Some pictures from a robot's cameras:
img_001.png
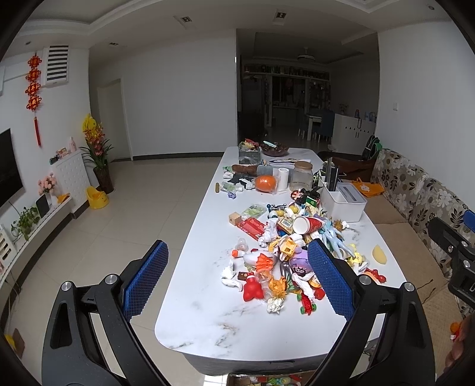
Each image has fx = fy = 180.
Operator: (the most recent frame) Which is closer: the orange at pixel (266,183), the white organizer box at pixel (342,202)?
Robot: the white organizer box
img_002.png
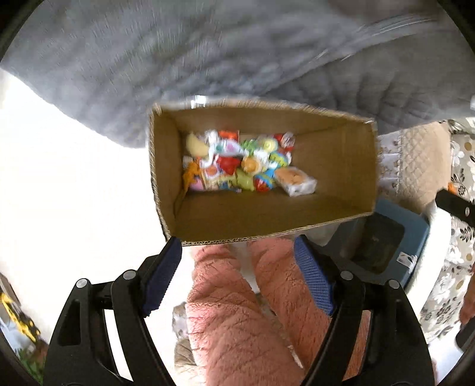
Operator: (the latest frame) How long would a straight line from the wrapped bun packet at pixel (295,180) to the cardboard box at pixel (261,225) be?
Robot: about 0.8 feet
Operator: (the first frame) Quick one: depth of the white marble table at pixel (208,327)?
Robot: about 1.2 feet
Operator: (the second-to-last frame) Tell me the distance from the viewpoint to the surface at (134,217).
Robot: about 6.2 feet
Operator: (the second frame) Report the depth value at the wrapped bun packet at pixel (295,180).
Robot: about 1.6 feet
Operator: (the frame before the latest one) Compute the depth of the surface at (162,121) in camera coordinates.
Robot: about 10.6 feet
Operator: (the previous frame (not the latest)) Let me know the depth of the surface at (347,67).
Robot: about 12.2 feet
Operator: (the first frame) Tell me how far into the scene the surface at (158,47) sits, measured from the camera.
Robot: about 7.9 feet
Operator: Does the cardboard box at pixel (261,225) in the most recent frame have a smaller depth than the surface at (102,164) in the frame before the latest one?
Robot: yes
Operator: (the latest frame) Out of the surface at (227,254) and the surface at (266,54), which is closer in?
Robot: the surface at (266,54)
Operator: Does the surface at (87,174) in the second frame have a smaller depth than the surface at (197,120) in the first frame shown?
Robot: yes
